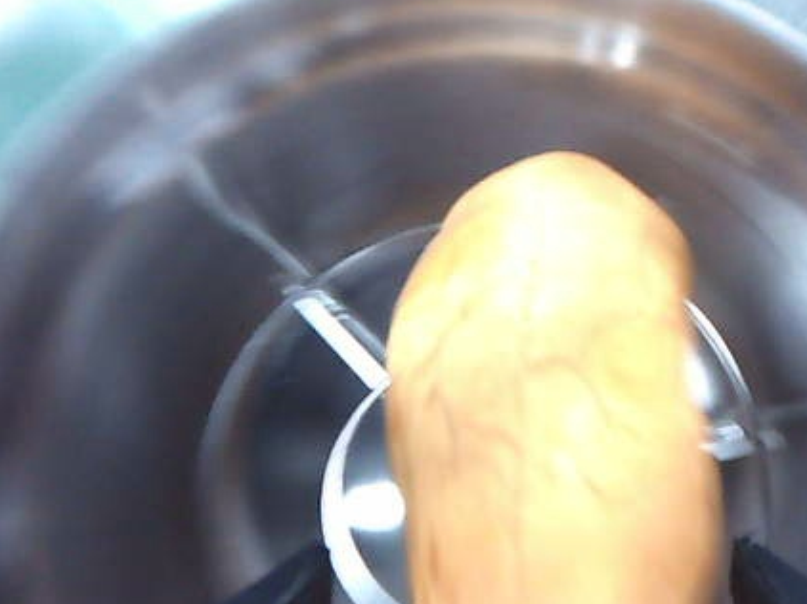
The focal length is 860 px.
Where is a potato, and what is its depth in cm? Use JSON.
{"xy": [555, 473], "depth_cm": 10.1}
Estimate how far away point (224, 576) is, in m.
0.173
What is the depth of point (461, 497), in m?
0.104
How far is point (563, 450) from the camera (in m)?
0.102
